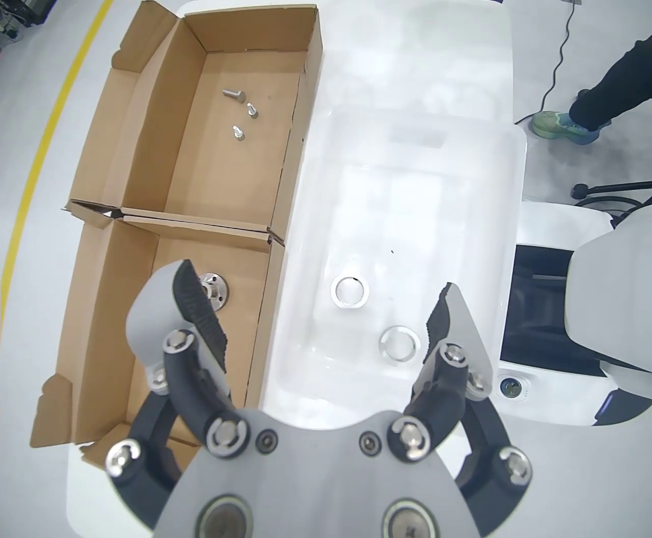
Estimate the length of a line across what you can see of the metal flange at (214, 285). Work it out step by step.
True span ≈ 5.2 cm
Edges: (208, 272), (224, 304)
Span in the image = √((224 - 208)² + (304 - 272)²) = 36 px
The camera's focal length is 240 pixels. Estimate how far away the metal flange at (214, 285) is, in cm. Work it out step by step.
Distance = focal length × true span / span in the image = 240 × 5.2 / 36 = 34.7 cm
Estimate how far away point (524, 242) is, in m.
0.623
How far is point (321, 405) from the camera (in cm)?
31.3
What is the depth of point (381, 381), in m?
0.307
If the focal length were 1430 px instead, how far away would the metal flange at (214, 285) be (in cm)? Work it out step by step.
Distance = focal length × true span / span in the image = 1430 × 5.2 / 36 = 206.6 cm
